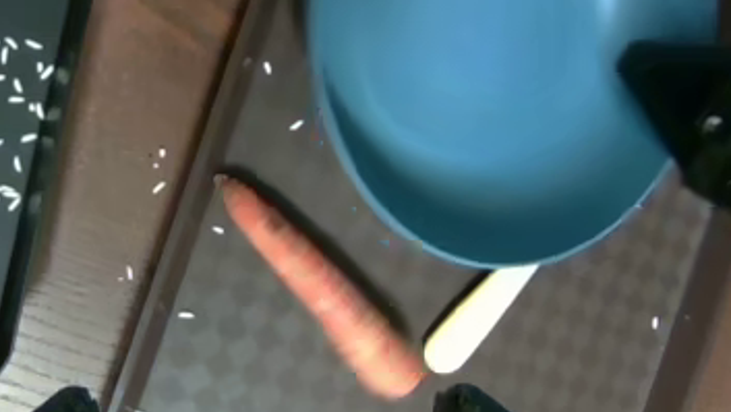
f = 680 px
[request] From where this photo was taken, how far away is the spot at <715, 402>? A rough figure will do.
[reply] The camera is 17 in from the spot at <715, 402>.
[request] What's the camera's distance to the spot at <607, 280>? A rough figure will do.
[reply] I'd say 15 in.
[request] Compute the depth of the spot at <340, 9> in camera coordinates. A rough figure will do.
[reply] Estimated at 11 in.
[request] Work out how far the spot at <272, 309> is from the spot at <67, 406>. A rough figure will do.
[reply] It comes to 9 in.
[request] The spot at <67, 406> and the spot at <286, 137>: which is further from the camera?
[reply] My answer is the spot at <286, 137>.
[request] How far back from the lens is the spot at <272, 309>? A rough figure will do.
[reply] Roughly 12 in.
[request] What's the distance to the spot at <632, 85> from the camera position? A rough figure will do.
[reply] It's about 13 in away.
